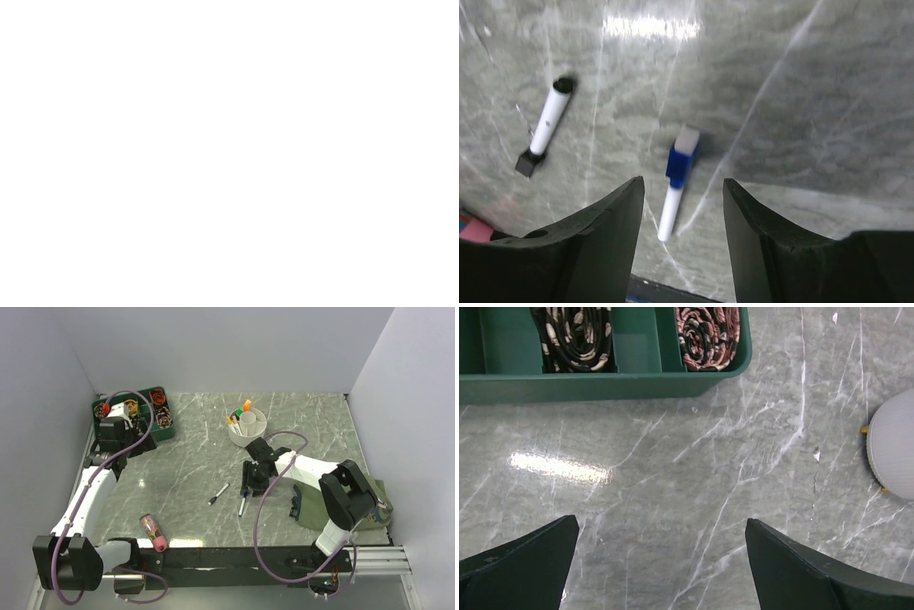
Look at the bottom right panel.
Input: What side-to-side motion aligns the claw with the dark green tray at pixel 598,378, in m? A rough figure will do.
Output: It's 0.05 m to the left.
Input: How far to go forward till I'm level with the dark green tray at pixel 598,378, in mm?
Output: Approximately 134 mm.
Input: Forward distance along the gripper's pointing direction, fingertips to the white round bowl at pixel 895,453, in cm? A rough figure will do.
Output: 18 cm.
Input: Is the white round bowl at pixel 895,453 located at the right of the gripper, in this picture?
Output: yes
